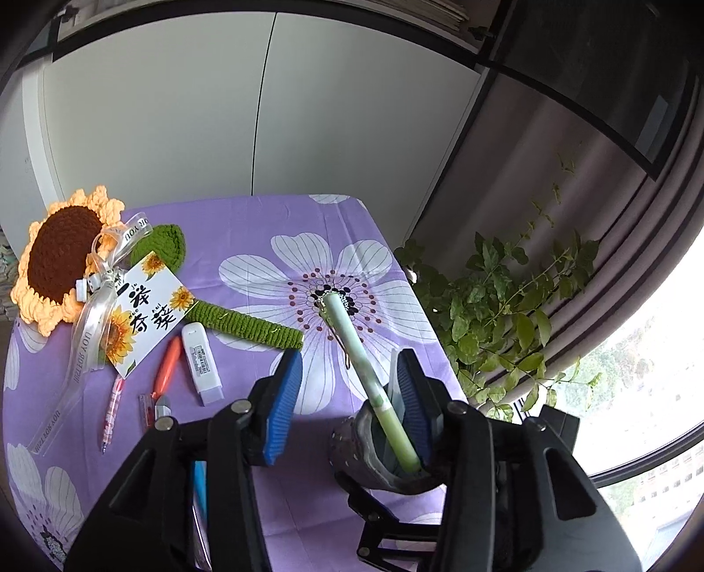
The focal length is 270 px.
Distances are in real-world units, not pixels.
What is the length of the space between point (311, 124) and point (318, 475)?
0.599 m

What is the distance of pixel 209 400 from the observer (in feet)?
0.619

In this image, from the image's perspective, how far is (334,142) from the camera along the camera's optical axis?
55.3 centimetres

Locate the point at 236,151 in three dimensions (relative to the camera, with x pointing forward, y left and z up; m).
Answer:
(0.483, 0.250, 0.291)

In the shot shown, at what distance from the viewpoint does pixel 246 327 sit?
0.757 feet

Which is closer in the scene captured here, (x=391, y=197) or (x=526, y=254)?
(x=526, y=254)

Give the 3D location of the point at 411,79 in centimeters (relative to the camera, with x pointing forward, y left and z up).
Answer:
(46.6, -13.1, 46.8)

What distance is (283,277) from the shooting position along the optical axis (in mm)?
302

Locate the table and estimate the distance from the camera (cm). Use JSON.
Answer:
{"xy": [282, 220], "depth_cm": 36.4}

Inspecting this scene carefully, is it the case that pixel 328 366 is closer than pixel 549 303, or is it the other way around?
pixel 328 366

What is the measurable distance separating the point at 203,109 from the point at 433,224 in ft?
2.491

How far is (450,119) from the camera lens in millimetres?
582

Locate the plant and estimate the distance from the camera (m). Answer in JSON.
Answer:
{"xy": [506, 308], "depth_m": 0.469}

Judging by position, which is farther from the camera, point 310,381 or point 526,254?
point 526,254

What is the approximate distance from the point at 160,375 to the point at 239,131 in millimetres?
482

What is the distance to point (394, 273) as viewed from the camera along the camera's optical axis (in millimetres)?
350

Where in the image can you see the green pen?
(371, 375)

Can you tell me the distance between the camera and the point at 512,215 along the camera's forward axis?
59.1 cm

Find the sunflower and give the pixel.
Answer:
[62,259]

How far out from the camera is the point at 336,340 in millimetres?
271

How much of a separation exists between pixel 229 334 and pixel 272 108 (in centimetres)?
45.3
